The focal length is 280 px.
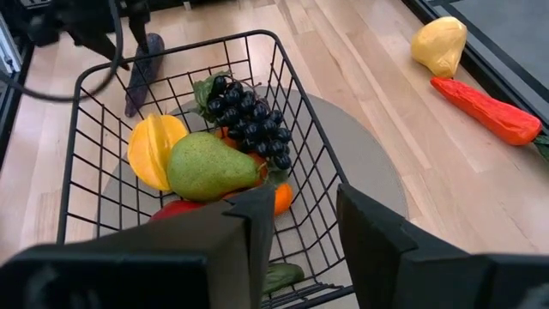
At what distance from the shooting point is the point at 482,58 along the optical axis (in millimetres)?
441

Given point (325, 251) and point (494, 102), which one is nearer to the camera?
point (325, 251)

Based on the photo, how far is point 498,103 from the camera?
38.4 cm

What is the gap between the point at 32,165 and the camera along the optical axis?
0.399m

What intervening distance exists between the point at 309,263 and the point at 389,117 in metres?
0.246

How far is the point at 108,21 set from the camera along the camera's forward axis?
366 mm

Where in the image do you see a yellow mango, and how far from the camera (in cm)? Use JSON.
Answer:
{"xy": [152, 148], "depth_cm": 31.4}

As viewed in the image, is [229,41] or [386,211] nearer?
[386,211]

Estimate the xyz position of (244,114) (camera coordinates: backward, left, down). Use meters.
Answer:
(-0.320, 0.034, -0.047)

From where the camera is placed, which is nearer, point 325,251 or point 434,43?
point 325,251

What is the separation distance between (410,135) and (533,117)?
0.151 meters

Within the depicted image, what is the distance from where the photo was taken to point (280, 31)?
533 millimetres

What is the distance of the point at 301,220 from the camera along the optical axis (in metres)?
0.339

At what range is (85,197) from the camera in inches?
14.35

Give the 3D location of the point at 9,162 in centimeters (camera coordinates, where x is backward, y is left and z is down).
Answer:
(-40.3, 39.0, 1.1)

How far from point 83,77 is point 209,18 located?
0.335 metres

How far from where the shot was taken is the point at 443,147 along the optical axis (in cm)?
38.4

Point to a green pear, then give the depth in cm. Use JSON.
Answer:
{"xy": [210, 167], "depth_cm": 28.6}

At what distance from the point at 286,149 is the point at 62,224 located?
0.221 meters
